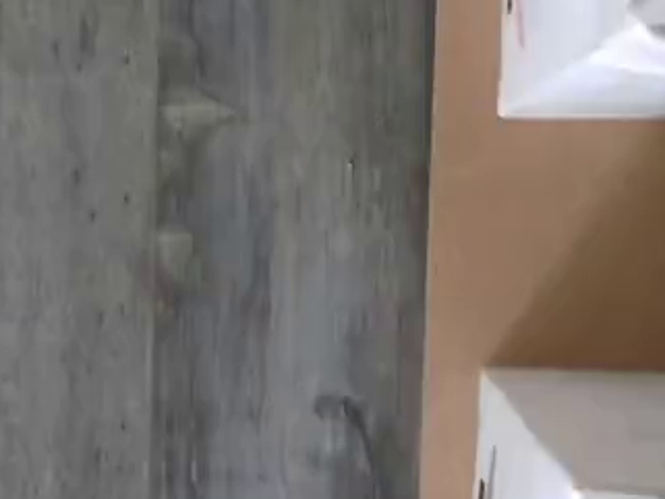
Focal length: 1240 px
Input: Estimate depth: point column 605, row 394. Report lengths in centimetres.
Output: Around 31.0 centimetres.
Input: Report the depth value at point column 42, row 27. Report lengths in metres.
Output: Estimated at 0.440 metres.
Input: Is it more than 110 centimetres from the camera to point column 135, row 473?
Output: No
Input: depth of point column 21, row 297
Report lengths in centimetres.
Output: Somewhere near 44.3 centimetres.
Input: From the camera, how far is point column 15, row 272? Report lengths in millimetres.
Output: 442 millimetres or so.
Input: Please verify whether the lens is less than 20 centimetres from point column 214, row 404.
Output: No
